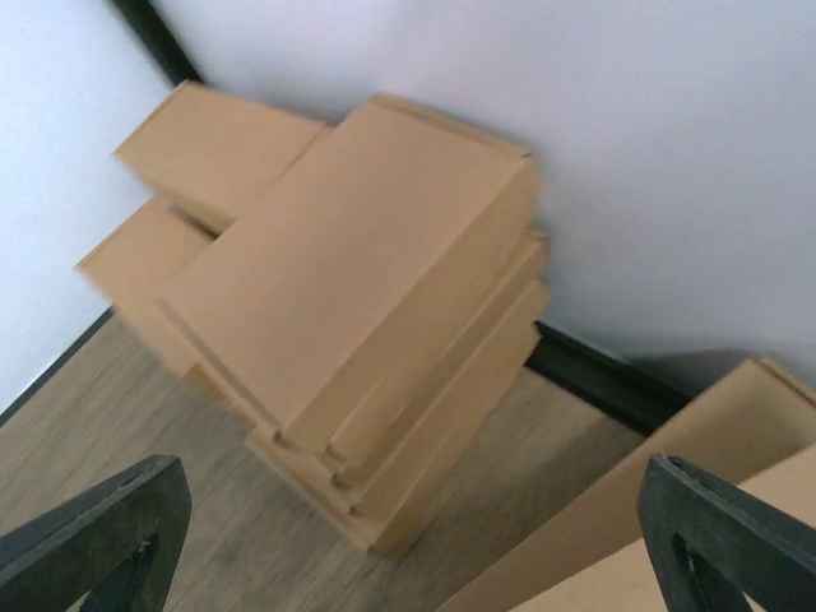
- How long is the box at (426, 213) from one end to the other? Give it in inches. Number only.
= 7.9
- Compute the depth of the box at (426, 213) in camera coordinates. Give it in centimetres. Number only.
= 27.4
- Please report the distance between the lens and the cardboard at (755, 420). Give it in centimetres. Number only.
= 27.5
